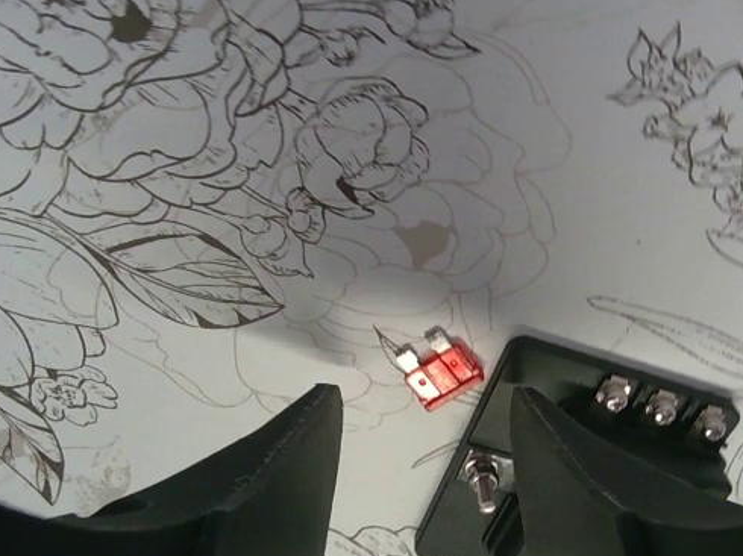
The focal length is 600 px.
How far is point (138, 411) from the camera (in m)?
0.169
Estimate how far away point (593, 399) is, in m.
0.161
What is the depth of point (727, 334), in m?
0.158
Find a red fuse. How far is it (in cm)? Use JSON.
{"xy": [451, 370], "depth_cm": 16.2}
